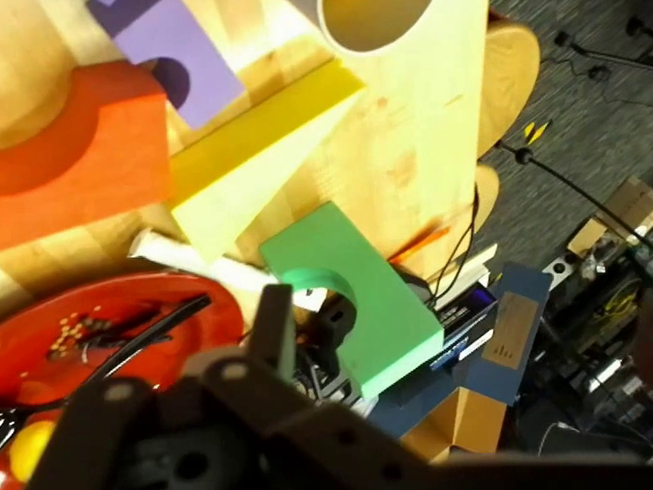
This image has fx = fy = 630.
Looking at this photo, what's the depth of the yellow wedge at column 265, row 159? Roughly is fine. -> 41cm
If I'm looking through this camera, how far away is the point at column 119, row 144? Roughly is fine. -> 33cm
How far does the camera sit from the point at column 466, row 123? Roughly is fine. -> 58cm
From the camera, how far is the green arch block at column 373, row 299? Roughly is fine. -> 50cm
